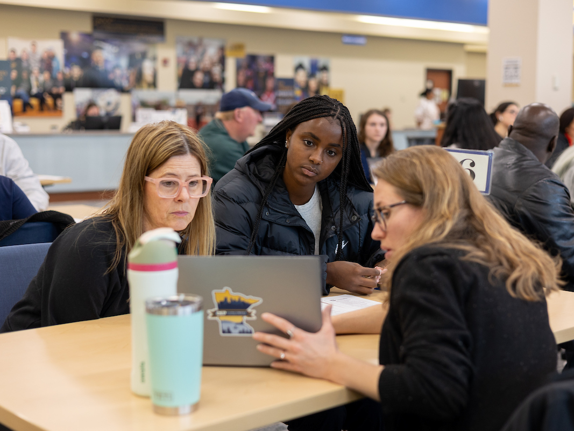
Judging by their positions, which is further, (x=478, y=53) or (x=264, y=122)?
(x=478, y=53)

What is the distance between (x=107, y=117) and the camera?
9.18 m

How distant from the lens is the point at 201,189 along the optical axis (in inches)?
72.0

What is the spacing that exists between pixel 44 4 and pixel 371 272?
9.04 m

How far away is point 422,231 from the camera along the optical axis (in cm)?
127

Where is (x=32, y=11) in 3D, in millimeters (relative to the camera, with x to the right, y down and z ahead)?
(-3918, -3138, 10000)

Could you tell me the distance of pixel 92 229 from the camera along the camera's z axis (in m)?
1.68

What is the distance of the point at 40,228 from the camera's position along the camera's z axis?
2468 mm

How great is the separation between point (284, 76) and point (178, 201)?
11.2 metres

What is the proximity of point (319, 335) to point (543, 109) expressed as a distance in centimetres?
200

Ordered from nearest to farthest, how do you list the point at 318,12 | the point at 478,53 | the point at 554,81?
the point at 554,81 < the point at 318,12 < the point at 478,53

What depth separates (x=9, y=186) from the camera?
8.96ft

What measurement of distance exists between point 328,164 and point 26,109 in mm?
9268

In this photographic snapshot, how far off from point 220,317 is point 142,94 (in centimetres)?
1046

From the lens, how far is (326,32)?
42.0 ft

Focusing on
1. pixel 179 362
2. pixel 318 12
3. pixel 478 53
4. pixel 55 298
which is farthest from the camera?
pixel 478 53

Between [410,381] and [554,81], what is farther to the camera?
[554,81]

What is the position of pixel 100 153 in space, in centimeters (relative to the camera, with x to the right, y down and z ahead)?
(-256, -84, 890)

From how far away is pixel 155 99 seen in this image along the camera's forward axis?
37.4 feet

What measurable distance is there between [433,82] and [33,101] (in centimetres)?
851

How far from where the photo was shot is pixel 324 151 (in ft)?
7.12

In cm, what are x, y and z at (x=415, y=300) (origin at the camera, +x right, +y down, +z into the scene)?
(23, 15, 115)

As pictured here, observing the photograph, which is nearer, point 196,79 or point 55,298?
point 55,298
